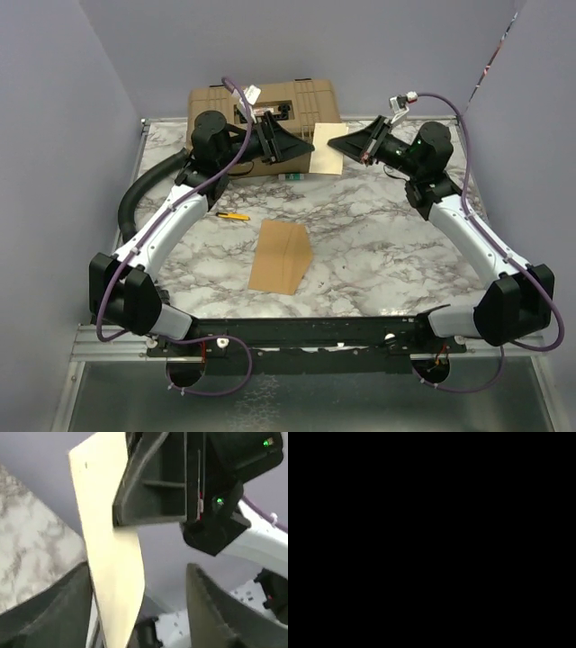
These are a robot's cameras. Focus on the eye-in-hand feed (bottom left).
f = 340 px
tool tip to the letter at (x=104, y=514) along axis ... 2.2 centimeters.
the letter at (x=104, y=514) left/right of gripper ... Left.
